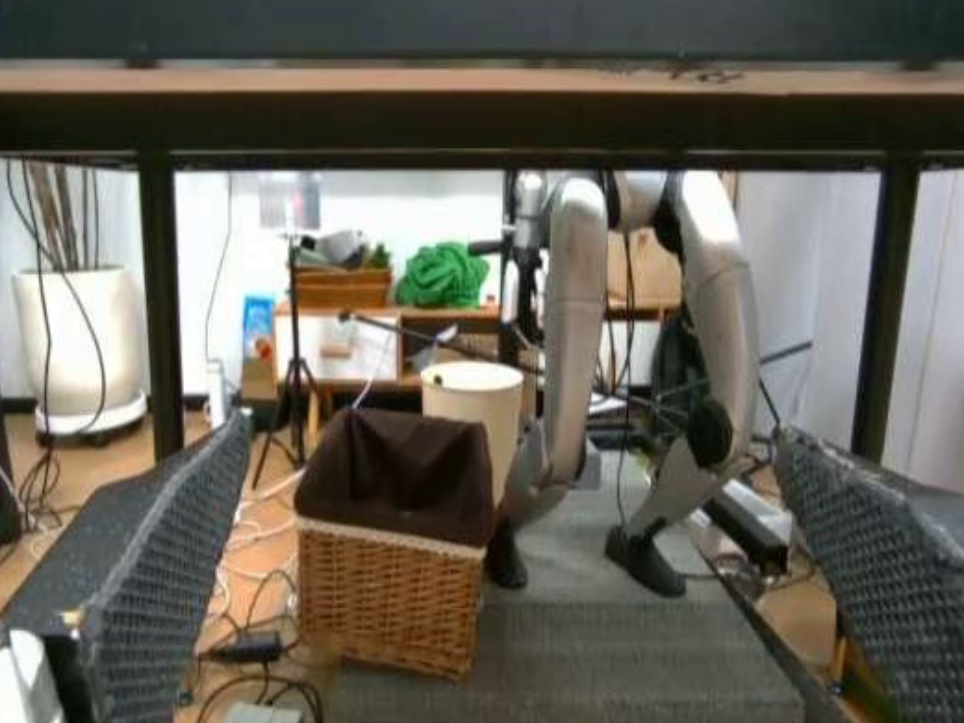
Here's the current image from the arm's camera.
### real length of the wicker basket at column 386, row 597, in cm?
28.6 cm

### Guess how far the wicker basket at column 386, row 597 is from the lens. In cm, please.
97.5 cm

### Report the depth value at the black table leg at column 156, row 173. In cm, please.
84.4 cm

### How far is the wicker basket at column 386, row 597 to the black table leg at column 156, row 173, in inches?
23.1 in

